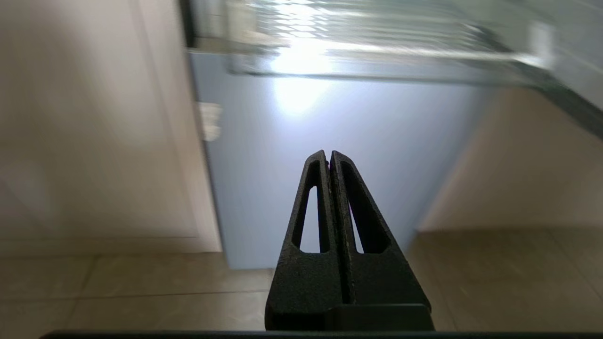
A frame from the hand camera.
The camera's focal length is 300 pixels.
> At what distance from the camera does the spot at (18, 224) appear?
The depth is 89.2 cm.
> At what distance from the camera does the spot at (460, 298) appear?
The depth is 104.8 cm.
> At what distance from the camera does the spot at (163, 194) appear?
The depth is 86.8 cm.
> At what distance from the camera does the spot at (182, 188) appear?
The depth is 85.8 cm.
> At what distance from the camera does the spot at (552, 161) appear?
The depth is 95.1 cm.
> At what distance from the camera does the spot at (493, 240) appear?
The depth is 121.9 cm.
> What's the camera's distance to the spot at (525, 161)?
93.7 cm.
